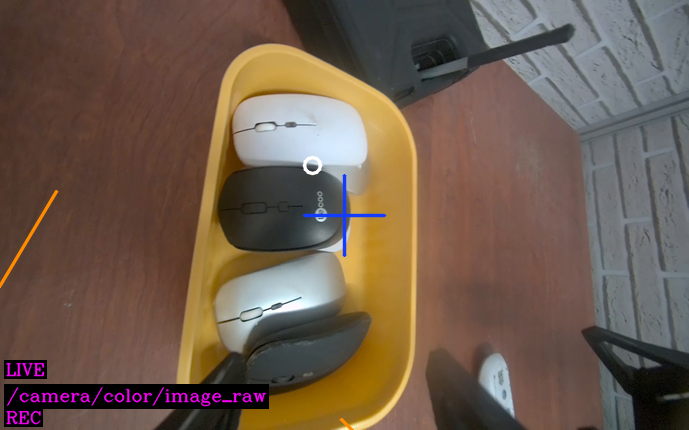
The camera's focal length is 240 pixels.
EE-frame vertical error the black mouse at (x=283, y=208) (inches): up by 0.8
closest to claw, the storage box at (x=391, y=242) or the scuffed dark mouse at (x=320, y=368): scuffed dark mouse
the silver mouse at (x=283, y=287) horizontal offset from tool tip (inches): left by 1.7
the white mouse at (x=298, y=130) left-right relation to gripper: left
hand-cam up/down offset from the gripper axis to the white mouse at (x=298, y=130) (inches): up by 2.5
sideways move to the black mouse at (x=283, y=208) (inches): left by 1.5
